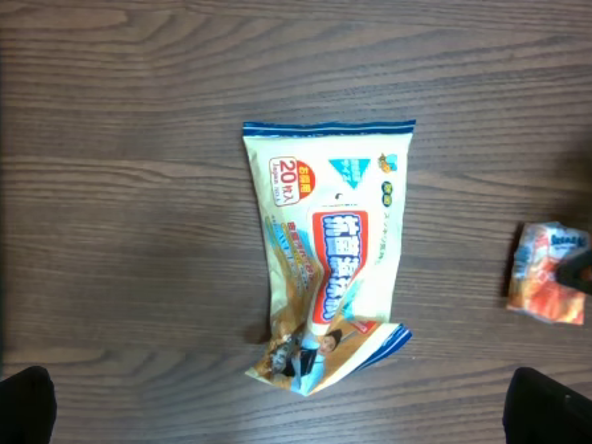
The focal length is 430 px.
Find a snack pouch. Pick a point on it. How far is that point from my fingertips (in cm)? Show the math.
Where the fingertips would meet: pixel (267, 392), depth ~ 9.5 cm
Snack pouch: pixel (542, 298), depth ~ 34.7 cm
Forward = object depth - fingertip depth = 34.7 - 9.5 = 25.2 cm
Right of the fingertips ~ 22.1 cm
Down from the fingertips ~ 1.4 cm
Straight-line distance = sqrt(forward**2 + right**2 + down**2) = sqrt(25.2**2 + 22.1**2 + 1.4**2) = 33.5 cm
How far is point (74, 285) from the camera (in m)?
0.362
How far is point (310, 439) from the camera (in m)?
0.374
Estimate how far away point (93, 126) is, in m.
0.356
